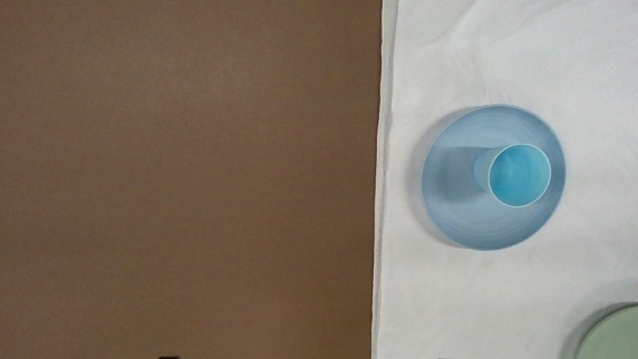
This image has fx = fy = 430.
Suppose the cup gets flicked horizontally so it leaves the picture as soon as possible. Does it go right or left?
right

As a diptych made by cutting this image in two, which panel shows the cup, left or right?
right

